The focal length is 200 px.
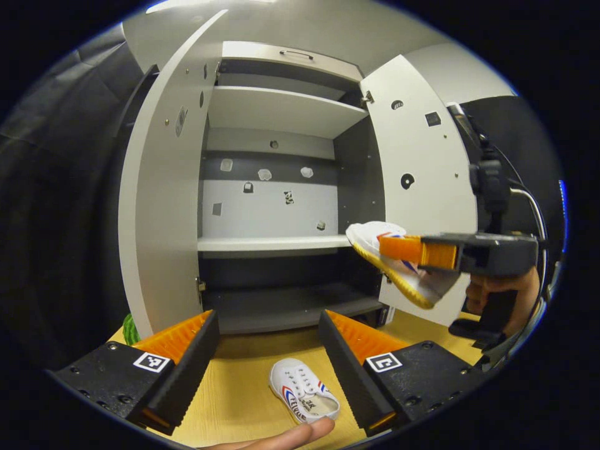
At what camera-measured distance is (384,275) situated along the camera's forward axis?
1.509 ft

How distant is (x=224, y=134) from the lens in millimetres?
589

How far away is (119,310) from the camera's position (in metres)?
0.46

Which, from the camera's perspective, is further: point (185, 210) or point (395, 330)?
point (395, 330)

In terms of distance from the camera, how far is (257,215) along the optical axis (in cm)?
63.6

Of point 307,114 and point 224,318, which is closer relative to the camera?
point 224,318

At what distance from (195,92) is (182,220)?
207 millimetres

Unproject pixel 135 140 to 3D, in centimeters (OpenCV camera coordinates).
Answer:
(-10.6, -6.6, 8.9)

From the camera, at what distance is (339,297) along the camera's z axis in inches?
19.93

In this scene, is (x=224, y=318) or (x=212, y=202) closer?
(x=224, y=318)

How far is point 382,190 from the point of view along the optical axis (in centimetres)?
49.4

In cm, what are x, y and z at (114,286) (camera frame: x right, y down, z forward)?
(-68.0, 26.4, 47.5)

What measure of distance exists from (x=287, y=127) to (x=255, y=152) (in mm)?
155

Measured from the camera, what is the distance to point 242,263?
582 millimetres

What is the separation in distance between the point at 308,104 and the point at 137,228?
22.44 inches

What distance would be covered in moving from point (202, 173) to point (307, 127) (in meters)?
0.40

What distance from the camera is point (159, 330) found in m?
0.10

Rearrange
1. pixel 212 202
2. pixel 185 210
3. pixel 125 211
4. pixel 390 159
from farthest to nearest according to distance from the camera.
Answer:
1. pixel 212 202
2. pixel 390 159
3. pixel 185 210
4. pixel 125 211

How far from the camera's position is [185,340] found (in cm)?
8.6

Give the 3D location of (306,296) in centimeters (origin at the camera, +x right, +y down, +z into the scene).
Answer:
(2.2, 22.0, 51.9)

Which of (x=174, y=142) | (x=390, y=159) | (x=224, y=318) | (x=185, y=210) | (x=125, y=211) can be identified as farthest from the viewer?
(x=390, y=159)

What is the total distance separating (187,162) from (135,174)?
0.497 ft

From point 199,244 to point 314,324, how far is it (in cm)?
29.8
